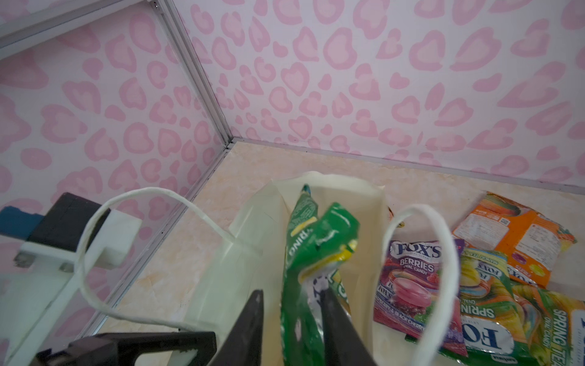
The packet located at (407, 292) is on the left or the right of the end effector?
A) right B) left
A) right
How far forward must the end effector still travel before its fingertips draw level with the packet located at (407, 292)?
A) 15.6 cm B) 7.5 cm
A) 15.6 cm
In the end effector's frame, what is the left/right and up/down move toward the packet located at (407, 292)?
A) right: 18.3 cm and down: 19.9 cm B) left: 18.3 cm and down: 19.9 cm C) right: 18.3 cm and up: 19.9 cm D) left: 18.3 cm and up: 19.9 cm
A) right: 18.3 cm and down: 19.9 cm
